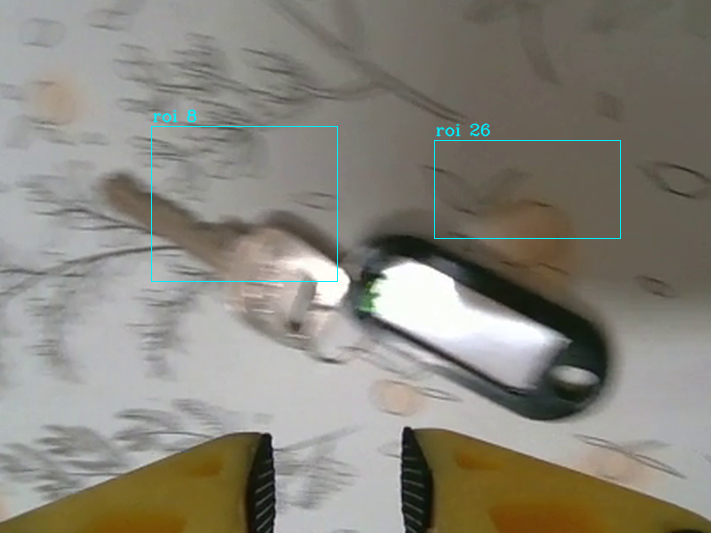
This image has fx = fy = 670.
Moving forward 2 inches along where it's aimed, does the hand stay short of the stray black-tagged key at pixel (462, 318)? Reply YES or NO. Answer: NO.
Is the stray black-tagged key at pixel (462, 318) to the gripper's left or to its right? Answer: Right.
